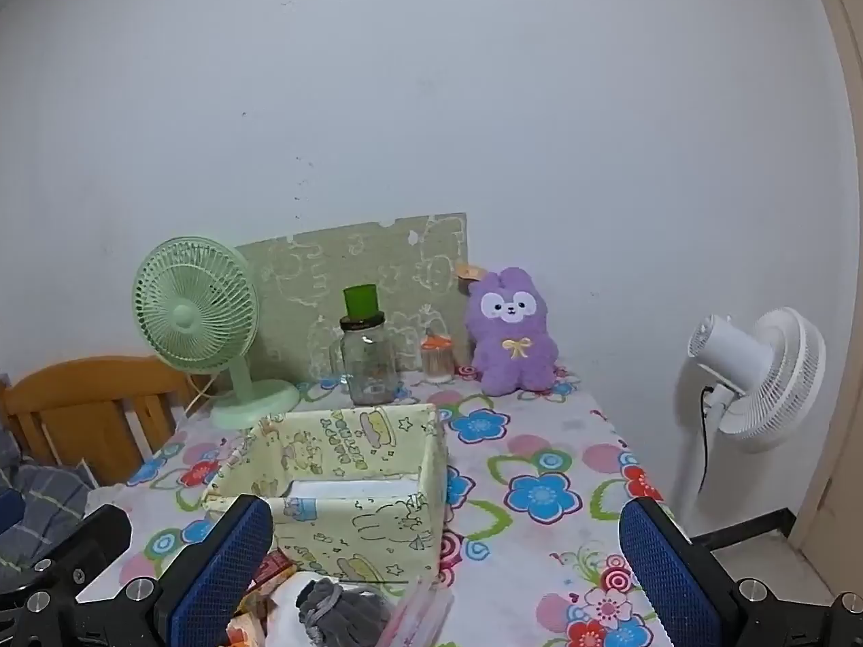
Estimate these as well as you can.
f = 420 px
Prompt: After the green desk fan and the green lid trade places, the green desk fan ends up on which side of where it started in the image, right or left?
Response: right

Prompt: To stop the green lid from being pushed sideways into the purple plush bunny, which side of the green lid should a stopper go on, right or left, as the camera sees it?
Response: right

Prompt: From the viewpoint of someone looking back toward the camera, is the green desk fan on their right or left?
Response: right

